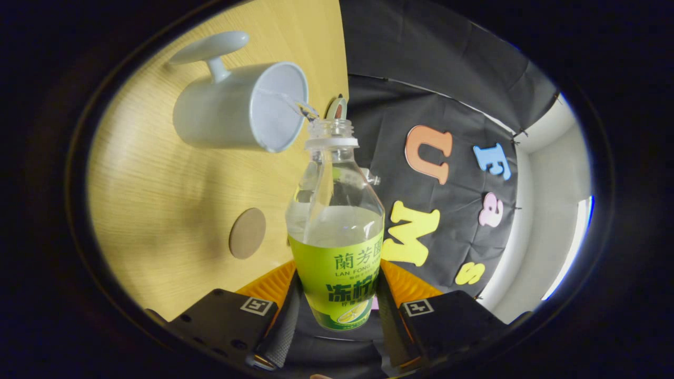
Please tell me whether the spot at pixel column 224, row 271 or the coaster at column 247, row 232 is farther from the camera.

the coaster at column 247, row 232

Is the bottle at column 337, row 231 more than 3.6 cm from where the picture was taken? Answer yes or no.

yes

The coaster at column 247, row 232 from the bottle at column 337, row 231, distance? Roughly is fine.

~30 cm

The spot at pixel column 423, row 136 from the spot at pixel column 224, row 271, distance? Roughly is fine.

~96 cm

